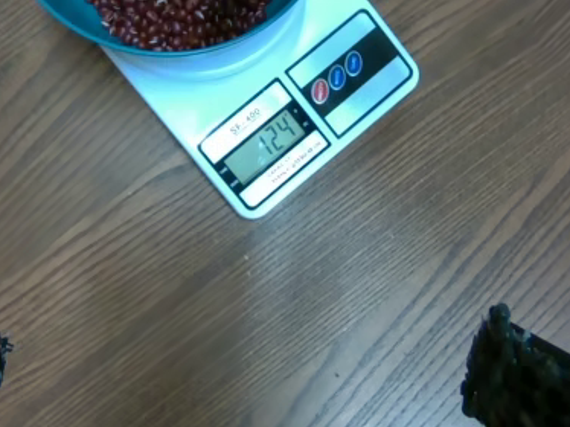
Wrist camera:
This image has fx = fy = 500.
To grab the scale @ x=374, y=14, do I steer left or right?
=> right
fingertips to the scale @ x=374, y=14, forward component along the gripper's pointing direction only?
=> about 26.2 centimetres
